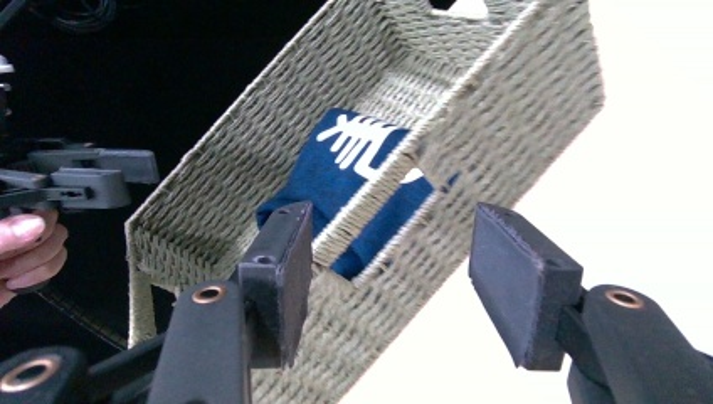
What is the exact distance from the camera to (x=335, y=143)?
36.8 centimetres

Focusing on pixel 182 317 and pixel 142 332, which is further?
pixel 142 332

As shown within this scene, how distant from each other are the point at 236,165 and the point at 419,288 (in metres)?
0.264

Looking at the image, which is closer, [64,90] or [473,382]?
[473,382]

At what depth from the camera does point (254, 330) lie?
0.239 feet

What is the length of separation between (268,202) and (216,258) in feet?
0.490

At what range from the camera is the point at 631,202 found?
0.776 feet

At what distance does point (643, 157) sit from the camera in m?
0.247

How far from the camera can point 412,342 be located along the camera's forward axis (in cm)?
27.3

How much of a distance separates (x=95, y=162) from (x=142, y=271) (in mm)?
120

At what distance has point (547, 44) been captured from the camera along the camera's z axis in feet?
0.740

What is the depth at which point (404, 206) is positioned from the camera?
10.97 inches

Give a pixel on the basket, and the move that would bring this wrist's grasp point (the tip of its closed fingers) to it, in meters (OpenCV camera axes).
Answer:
[507,101], offset (0.087, -0.072, 0.117)

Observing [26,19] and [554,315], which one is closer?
[554,315]

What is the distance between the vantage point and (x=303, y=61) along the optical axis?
408 mm

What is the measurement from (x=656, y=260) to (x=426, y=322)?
0.150 m

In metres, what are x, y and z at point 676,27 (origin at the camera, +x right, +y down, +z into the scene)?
(0.249, -0.136, 0.282)

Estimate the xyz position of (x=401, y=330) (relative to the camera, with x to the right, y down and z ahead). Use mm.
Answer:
(35, 97, 277)

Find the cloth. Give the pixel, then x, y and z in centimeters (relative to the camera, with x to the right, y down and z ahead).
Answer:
(359,155), at (0.3, -4.3, 32.8)
